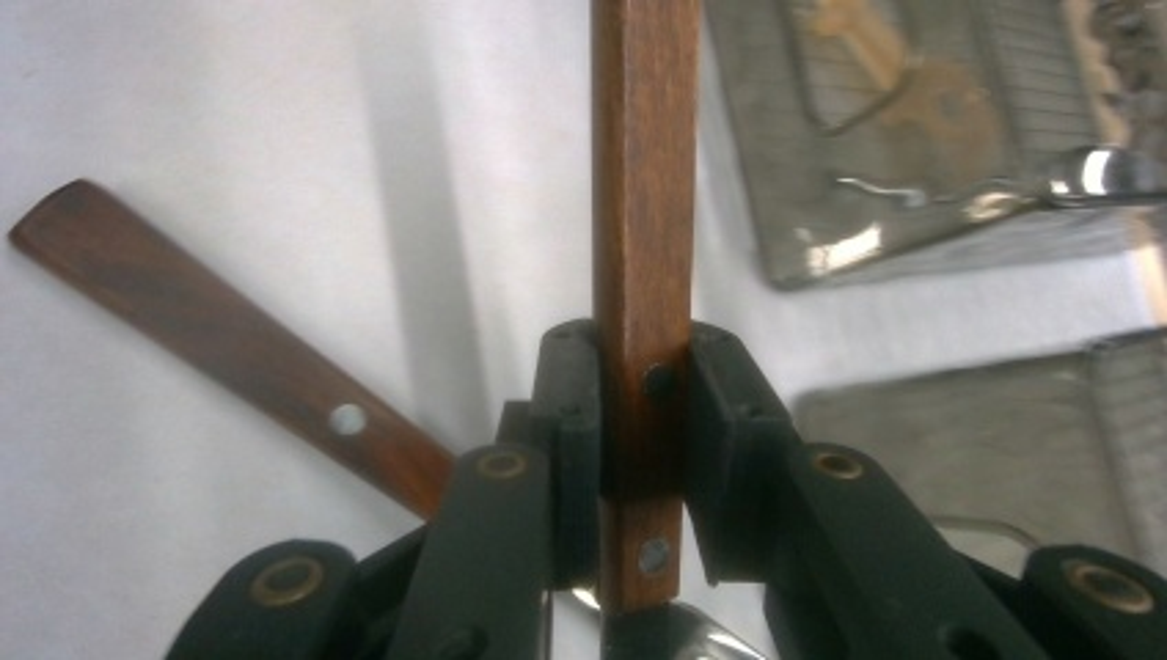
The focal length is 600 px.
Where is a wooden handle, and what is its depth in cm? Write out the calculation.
Pixel: (83, 235)
Endpoints: (218, 379), (263, 313)
Size in the image = √((263 - 218)² + (379 - 313)²) = 80 px
Actual size ≈ 1.4 cm
Distance = focal length × actual size / size in the image = 600 × 1.4 / 80 = 10.5 cm
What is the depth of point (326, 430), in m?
0.112
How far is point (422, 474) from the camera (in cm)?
11.8
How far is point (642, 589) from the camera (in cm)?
9.1
